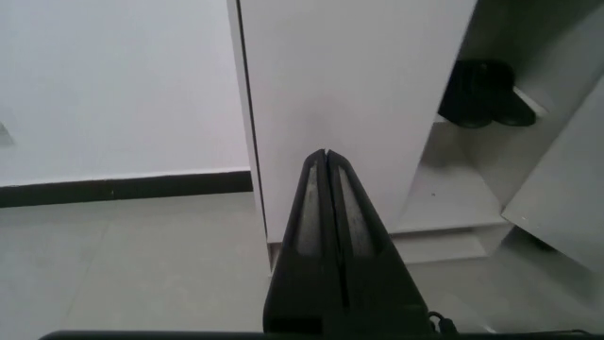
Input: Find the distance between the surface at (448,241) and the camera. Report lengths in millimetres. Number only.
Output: 789
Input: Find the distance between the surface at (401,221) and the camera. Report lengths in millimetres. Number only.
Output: 664
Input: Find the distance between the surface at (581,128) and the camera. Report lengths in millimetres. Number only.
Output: 496
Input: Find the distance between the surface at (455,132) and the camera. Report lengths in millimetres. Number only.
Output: 852
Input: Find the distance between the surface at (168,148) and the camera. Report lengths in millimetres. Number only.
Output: 810
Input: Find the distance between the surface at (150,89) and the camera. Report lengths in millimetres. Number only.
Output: 696
